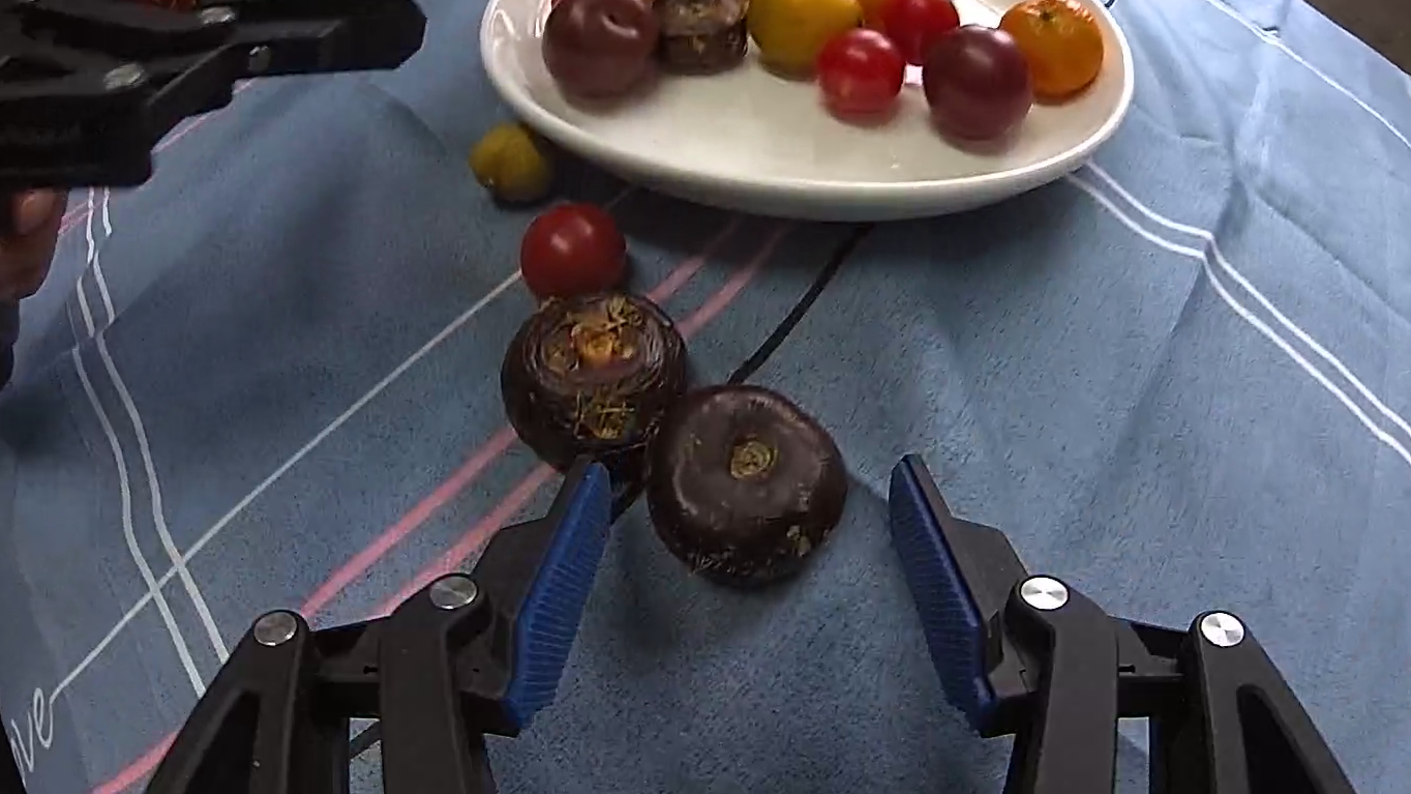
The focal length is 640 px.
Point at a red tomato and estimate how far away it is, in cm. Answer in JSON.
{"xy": [572, 251], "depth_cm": 15.5}
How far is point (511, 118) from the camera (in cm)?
21.9
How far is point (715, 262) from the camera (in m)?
0.181
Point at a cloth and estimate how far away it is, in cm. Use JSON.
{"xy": [1244, 368], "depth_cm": 15.7}
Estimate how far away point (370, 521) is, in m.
0.129
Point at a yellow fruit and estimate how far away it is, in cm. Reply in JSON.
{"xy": [797, 11], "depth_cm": 20.5}
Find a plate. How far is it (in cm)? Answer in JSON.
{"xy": [745, 138], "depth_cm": 20.5}
